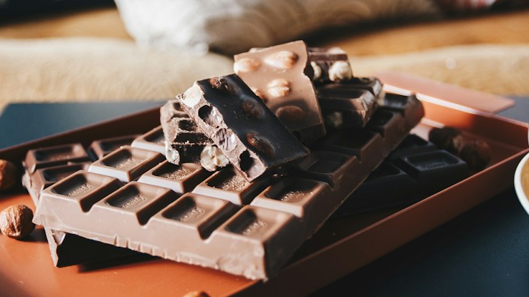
the stack of chocolate bar seen at (x=228, y=164) width estimate:
83 mm.
depth reading for the stack of chocolate bar seen at (x=228, y=164):
427 mm.
